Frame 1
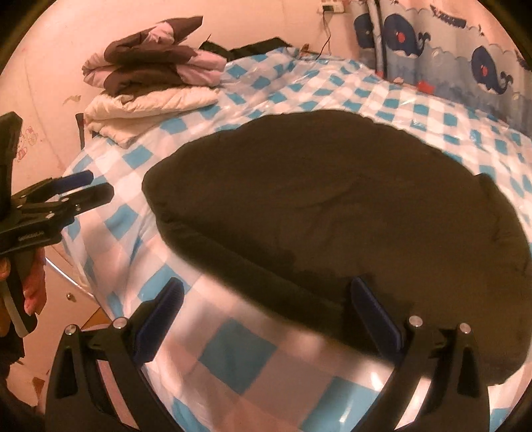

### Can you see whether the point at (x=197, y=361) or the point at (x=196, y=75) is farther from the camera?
That's the point at (x=196, y=75).

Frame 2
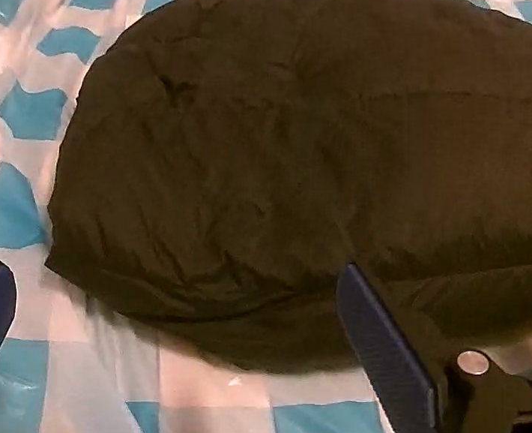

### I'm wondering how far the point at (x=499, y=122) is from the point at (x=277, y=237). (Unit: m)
About 0.172 m.

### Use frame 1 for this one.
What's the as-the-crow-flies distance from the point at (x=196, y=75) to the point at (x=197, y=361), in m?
Straight line: 0.577 m.

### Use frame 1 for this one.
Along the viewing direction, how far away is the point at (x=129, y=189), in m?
I'd estimate 0.306 m.

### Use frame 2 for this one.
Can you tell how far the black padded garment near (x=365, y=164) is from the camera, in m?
Roughly 0.266 m.

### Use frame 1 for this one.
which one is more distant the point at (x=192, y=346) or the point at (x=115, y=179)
That would be the point at (x=115, y=179).

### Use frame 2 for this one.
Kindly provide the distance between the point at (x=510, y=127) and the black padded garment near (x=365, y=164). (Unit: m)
The distance is about 0.113 m.

